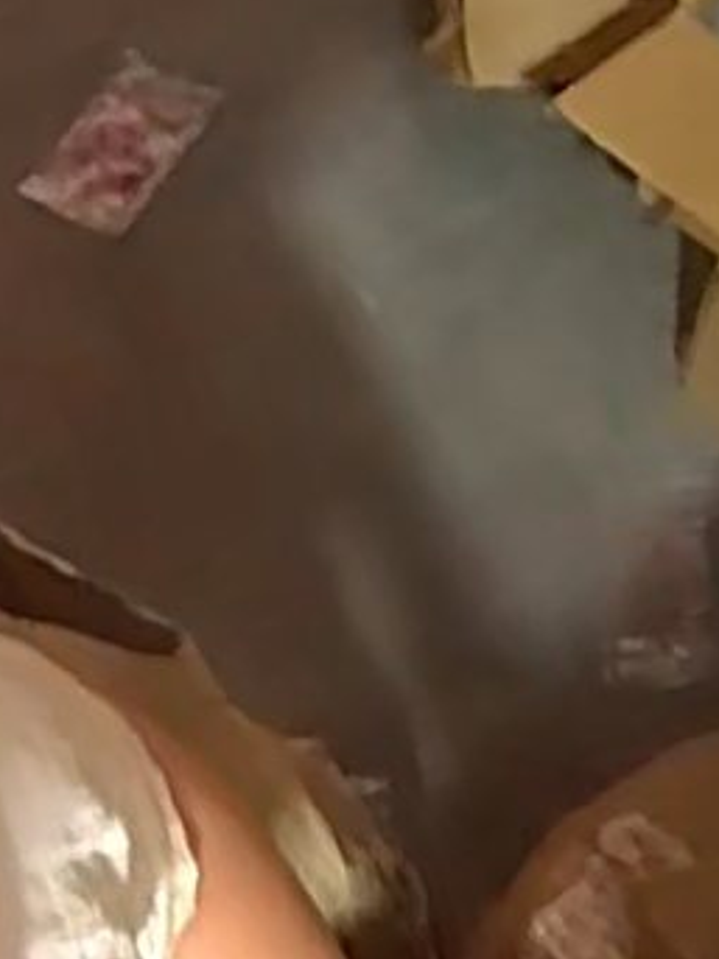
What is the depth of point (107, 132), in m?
1.596
